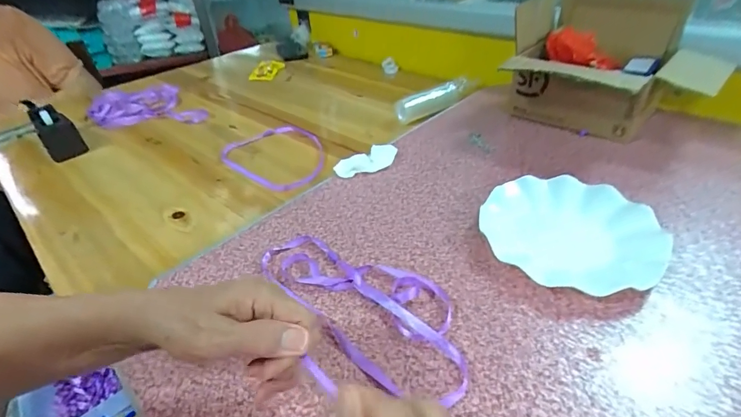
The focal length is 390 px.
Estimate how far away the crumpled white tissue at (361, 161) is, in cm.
59.4
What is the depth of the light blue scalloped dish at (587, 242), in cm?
43.6
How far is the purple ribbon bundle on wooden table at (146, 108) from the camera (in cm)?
93.8
